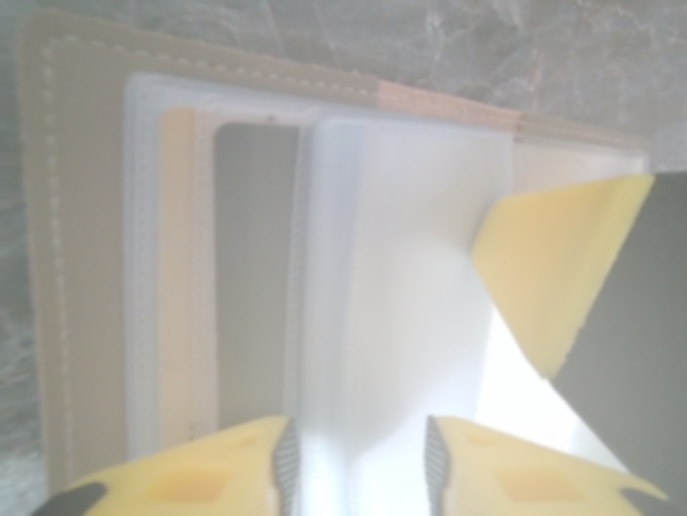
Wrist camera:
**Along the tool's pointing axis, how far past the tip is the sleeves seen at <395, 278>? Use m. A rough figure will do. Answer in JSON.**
{"estimate_m": 0.02}

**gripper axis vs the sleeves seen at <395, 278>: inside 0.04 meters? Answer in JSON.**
{"estimate": true}

